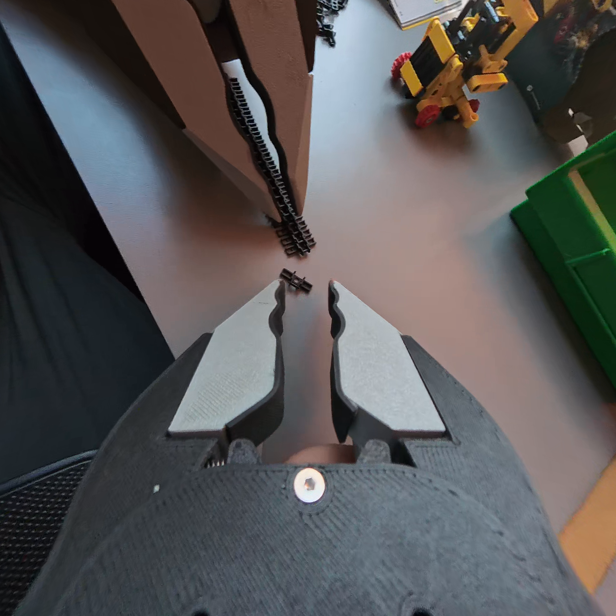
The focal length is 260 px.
1. Compute the depth of the spot at pixel (x=119, y=400) in camera coordinates.
201 mm
2. How much distance separates the camera from the spot at pixel (x=386, y=104)?
212 mm
3. Of the spot at pixel (x=145, y=212) and the spot at pixel (x=274, y=399), which lies nearer to the camera?
the spot at pixel (x=274, y=399)
4. From the camera's point of view, is the spot at pixel (x=418, y=363) or the spot at pixel (x=32, y=442) farther away?
the spot at pixel (x=32, y=442)
5. I want to know how far the spot at pixel (x=458, y=62) is from the camera.
175 mm
6. Judging from the image, how far is the spot at pixel (x=145, y=212) from the spot at pixel (x=458, y=62)?
226 mm
7. Please give distance of the spot at pixel (x=386, y=104) from the spot at pixel (x=119, y=400).
319 mm
